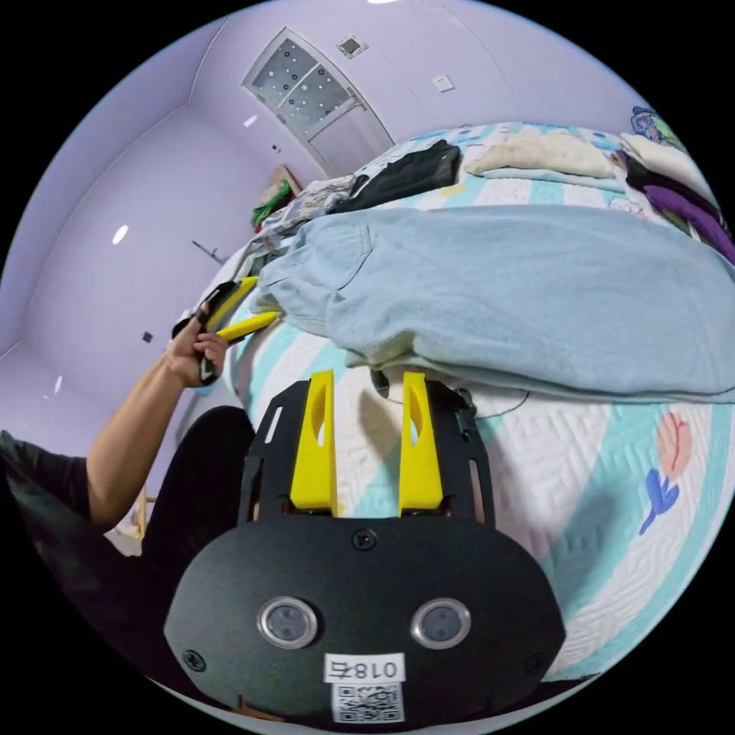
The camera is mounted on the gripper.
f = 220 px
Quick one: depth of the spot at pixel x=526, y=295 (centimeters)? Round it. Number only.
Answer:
13
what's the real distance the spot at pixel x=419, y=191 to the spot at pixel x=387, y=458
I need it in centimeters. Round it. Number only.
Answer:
51
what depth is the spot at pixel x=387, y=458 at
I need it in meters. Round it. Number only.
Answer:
0.16
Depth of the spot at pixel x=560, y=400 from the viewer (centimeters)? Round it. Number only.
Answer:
11
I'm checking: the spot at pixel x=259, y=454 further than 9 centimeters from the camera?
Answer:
No.
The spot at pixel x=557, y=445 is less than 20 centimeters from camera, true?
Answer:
Yes.
